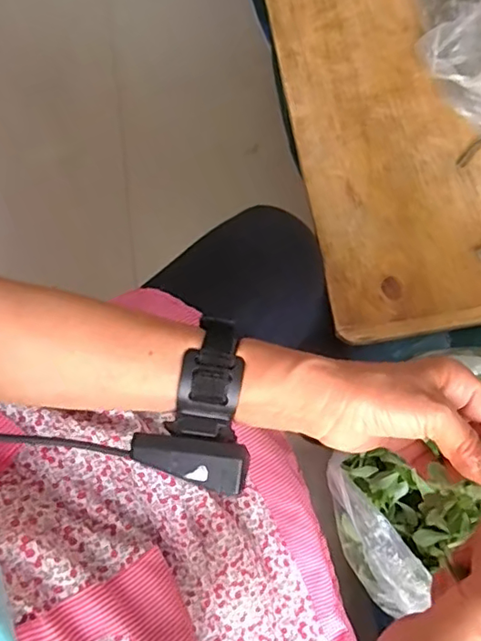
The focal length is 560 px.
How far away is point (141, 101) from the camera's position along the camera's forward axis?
161.8 centimetres

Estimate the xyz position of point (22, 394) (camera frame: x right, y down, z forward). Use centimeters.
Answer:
(-12.3, 4.3, 33.4)

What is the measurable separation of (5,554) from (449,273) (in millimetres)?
443

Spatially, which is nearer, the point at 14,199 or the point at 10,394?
the point at 10,394

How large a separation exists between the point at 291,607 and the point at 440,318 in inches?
11.61

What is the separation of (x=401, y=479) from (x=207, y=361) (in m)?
0.233

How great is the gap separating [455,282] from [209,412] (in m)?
0.321

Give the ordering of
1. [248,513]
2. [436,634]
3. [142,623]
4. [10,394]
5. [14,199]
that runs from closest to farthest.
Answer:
[436,634], [10,394], [142,623], [248,513], [14,199]

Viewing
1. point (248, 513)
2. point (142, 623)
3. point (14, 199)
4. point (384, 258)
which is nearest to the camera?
point (142, 623)

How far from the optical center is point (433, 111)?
1.971 feet

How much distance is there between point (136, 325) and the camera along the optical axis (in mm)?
332

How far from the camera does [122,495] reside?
1.384 feet

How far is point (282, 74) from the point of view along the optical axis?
2.123 ft

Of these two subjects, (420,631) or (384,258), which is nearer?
(420,631)

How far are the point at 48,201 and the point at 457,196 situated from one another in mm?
1401

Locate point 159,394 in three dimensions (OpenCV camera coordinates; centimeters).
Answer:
(-4.6, 4.4, 33.4)

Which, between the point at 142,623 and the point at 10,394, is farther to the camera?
the point at 142,623

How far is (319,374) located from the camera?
32.8 cm

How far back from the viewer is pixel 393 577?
43.0 centimetres

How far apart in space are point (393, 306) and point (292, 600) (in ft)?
0.925

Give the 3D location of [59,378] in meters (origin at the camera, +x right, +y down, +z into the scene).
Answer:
(-0.099, 0.032, 0.322)

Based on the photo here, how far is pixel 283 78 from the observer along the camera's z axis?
646 mm

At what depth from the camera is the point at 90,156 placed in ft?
5.498
